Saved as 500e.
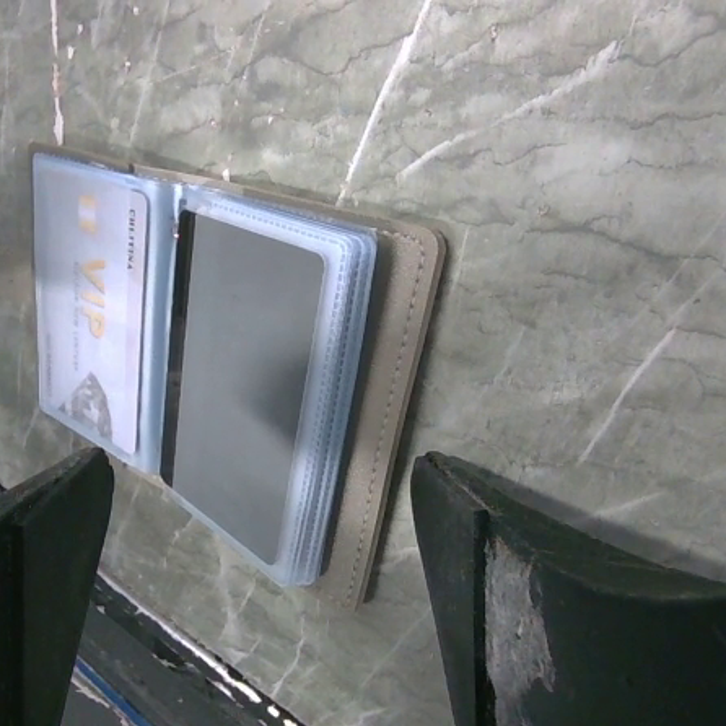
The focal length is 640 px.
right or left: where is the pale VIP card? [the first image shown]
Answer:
left
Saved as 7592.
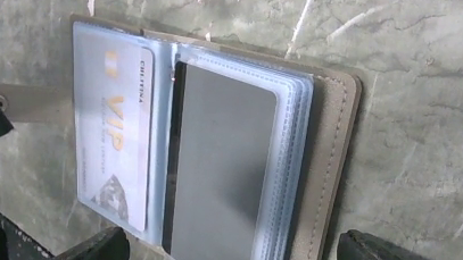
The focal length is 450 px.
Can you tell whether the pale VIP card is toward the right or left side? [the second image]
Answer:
left
